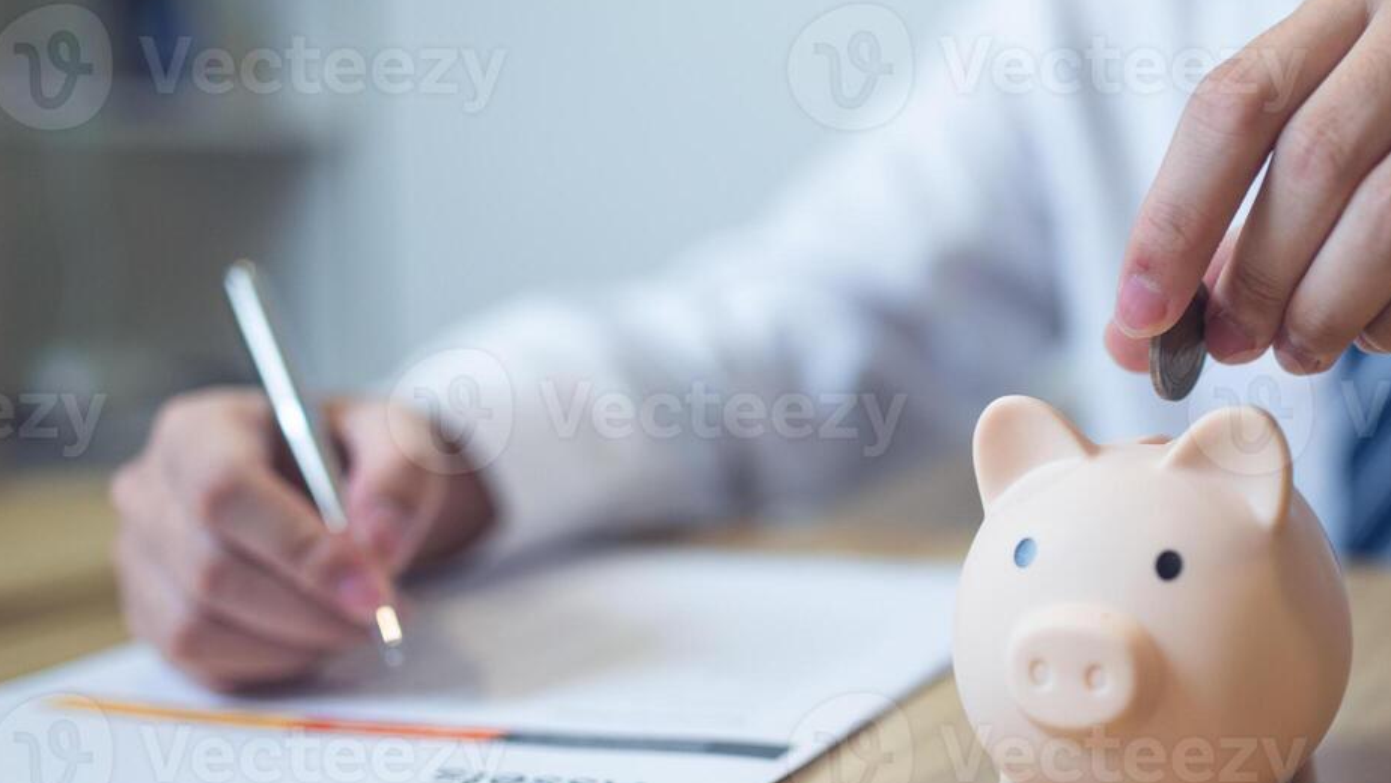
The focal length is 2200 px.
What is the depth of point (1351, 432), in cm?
80.6
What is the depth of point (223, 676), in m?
0.533
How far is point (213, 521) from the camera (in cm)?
54.0
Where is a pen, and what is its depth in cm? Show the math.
Location: (295, 419)
Opposite edges: (234, 264), (398, 663)
Span in pixels = √((398 − 234)² + (663 − 264)²) = 431 px
Real span ≈ 11.7 cm
Distance from the camera = focal length × real span / span in pixels = 2200 × 11.7 / 431 = 59.7 cm
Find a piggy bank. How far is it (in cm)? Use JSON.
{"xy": [1150, 625], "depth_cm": 40.0}
